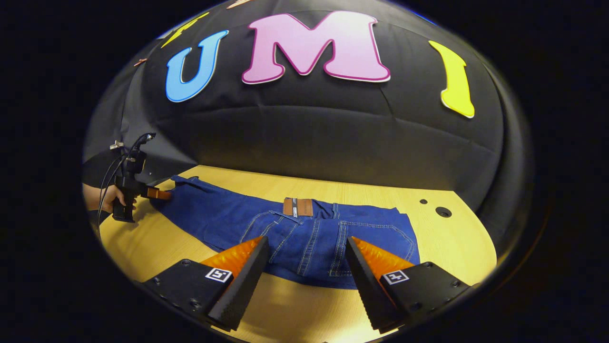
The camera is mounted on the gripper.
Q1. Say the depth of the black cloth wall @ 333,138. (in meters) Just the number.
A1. 0.369

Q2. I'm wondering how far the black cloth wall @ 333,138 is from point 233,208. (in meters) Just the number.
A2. 0.309

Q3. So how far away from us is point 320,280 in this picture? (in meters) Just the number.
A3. 0.155

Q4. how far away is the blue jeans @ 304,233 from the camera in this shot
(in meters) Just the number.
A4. 0.226

